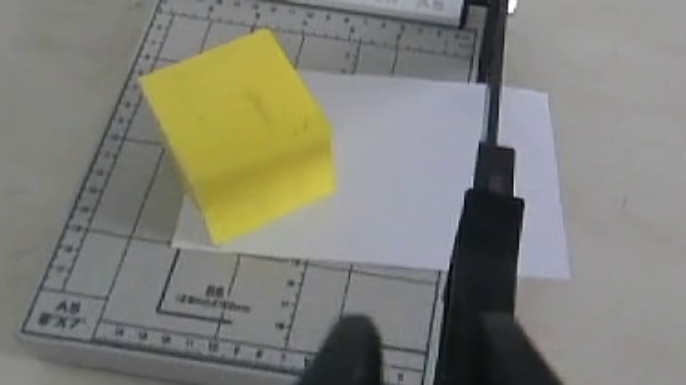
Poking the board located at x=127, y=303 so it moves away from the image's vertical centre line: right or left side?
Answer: Right
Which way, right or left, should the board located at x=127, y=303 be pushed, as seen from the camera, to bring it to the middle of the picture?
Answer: Right
